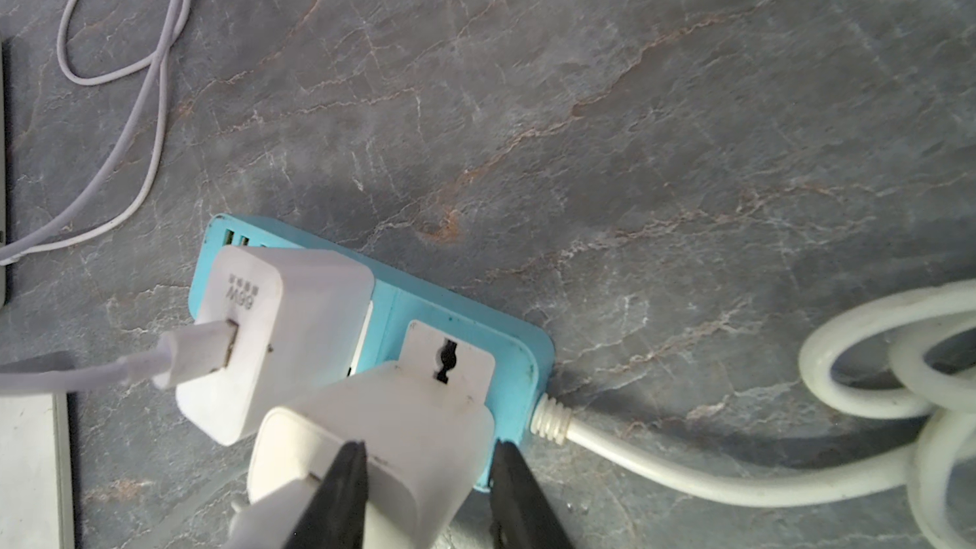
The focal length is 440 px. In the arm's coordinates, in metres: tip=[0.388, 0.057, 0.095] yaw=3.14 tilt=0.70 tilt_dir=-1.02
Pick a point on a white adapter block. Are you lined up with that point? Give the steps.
White adapter block: pixel (423, 423)
Spot straight below the gripper: (431, 467)
Error right in the image ≈ -0.010 m
Error up in the image ≈ 0.003 m
Image right, in the arm's axes = (cos(yaw), sin(yaw)) = (cos(3.14), sin(3.14)) = (-1.000, 0.002)
Image up, in the arm's axes = (-sin(yaw), cos(yaw)) = (-0.002, -1.000)
Move = error right × image right + error up × image up = -0.010 × (-1.000, 0.002) + 0.003 × (-0.002, -1.000) = (0.010, -0.003) m
Target = tip + move = (0.388, 0.057) + (0.010, -0.003) = (0.398, 0.054) m
Length of the move = √(0.010² + (-0.003)²) = 0.010 m
Lined up (within 0.02 m)? 0.010 < 0.02, so yes
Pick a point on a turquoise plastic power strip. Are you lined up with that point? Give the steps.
Turquoise plastic power strip: pixel (515, 341)
Spot straight below the gripper: (431, 467)
Error right in the image ≈ 0.008 m
Error up in the image ≈ 0.020 m
Image right, in the arm's axes = (cos(yaw), sin(yaw)) = (cos(3.14), sin(3.14)) = (-1.000, 0.002)
Image up, in the arm's axes = (-sin(yaw), cos(yaw)) = (-0.002, -1.000)
Move = error right × image right + error up × image up = 0.008 × (-1.000, 0.002) + 0.020 × (-0.002, -1.000) = (-0.008, -0.020) m
Target = tip + move = (0.388, 0.057) + (-0.008, -0.020) = (0.380, 0.037) m
Length of the move = √((-0.008)² + (-0.020)²) = 0.022 m
Lined up (within 0.02 m)? 0.022 ≥ 0.02, so no
